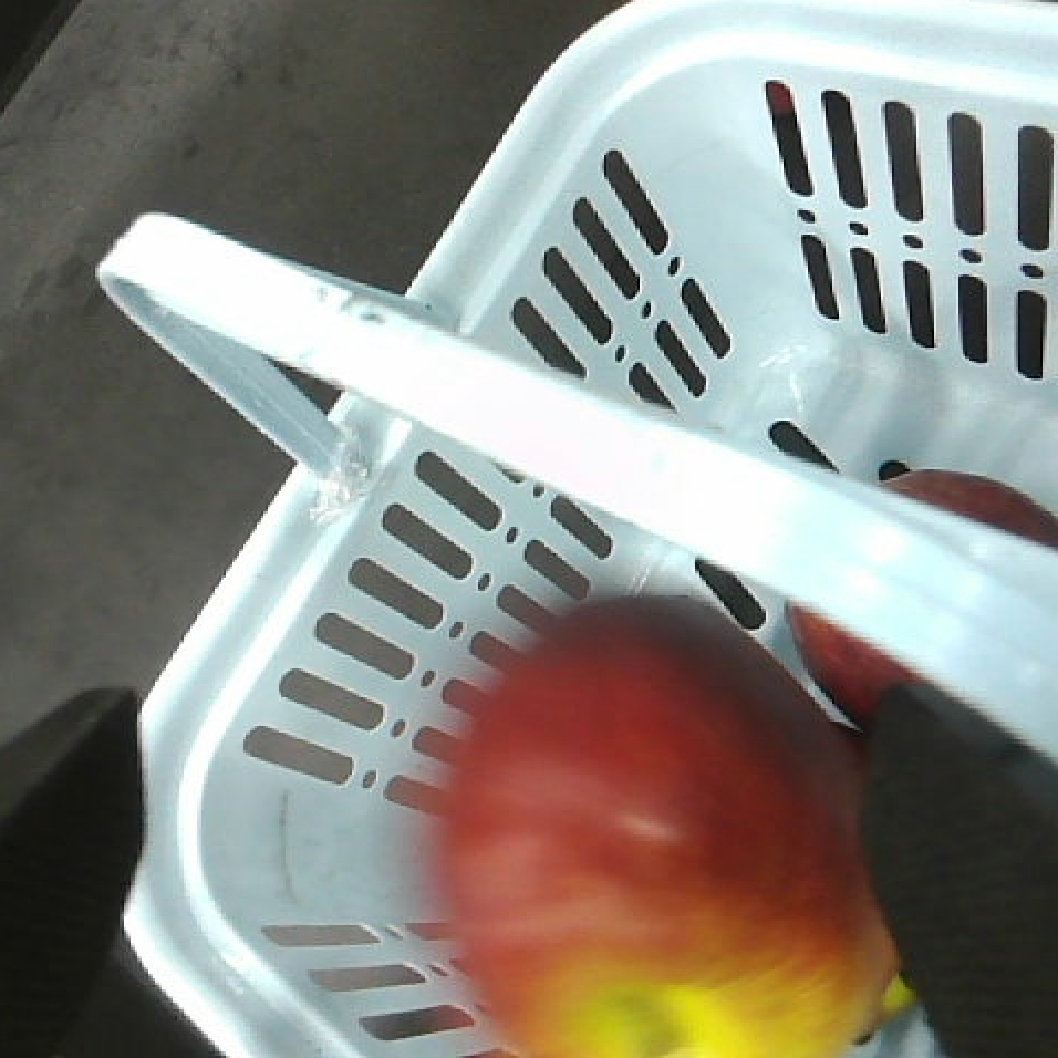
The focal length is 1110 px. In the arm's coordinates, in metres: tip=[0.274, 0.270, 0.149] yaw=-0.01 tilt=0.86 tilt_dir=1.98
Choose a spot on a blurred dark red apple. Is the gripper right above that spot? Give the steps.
Blurred dark red apple: pixel (654, 848)
Spot straight below the gripper: (678, 837)
Offset right in the image ≈ -0.003 m
Offset up in the image ≈ -0.002 m
Image right, in the arm's axes = (cos(yaw), sin(yaw)) = (cos(-0.01), sin(-0.01)) = (1.000, -0.010)
Image up, in the arm's axes = (-sin(yaw), cos(yaw)) = (0.010, 1.000)
Move = offset right × image right + offset up × image up = -0.003 × (1.000, -0.010) + (-0.002) × (0.010, 1.000) = (-0.003, -0.002) m
Goal = tip + move = (0.274, 0.270) + (-0.003, -0.002) = (0.271, 0.268) m
Length of the move = √((-0.003)² + (-0.002)²) = 0.004 m
Lined up (within 0.02 m)? 0.004 < 0.02, so yes
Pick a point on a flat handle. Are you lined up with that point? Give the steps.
Flat handle: pixel (687, 507)
Spot straight below the gripper: (678, 837)
Offset right in the image ≈ 0.022 m
Offset up in the image ≈ 0.028 m
Image right, in the arm's axes = (cos(yaw), sin(yaw)) = (cos(-0.01), sin(-0.01)) = (1.000, -0.010)
Image up, in the arm's axes = (-sin(yaw), cos(yaw)) = (0.010, 1.000)
Move = offset right × image right + offset up × image up = 0.022 × (1.000, -0.010) + 0.028 × (0.010, 1.000) = (0.022, 0.028) m
Goal = tip + move = (0.274, 0.270) + (0.022, 0.028) = (0.296, 0.298) m
Length of the move = √(0.022² + 0.028²) = 0.036 m
Lined up (within 0.02 m)? 0.036 ≥ 0.02, so no
